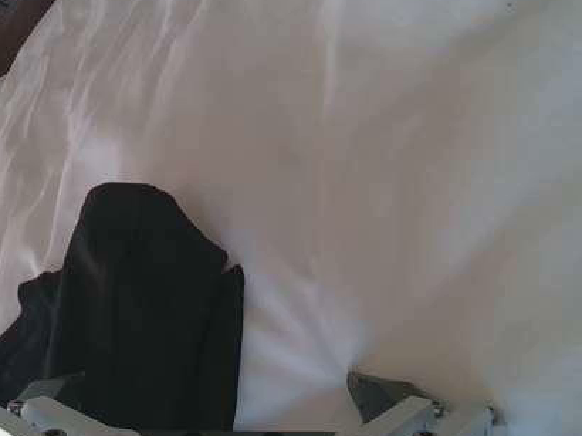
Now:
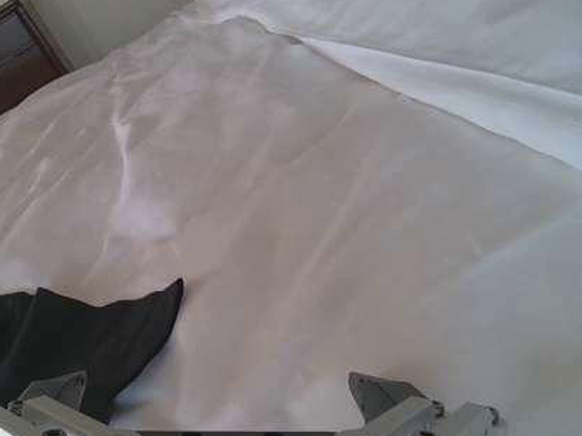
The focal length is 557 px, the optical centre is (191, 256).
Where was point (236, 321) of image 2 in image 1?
out of view
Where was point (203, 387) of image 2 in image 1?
out of view
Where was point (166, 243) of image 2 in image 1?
[503, 34]
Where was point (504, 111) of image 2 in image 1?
out of view
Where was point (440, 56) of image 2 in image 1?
out of view
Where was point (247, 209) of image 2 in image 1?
out of view
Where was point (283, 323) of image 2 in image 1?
out of view
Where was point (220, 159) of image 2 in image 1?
out of view
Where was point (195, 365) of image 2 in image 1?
out of view
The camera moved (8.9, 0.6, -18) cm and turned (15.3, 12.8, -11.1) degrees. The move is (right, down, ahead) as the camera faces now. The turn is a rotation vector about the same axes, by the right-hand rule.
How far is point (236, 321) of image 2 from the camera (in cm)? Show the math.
In image 1: out of view, so can't triangulate
Estimated depth ≈ 29.5 cm
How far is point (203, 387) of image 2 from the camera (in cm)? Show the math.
In image 1: out of view, so can't triangulate
Estimated depth ≈ 27.3 cm
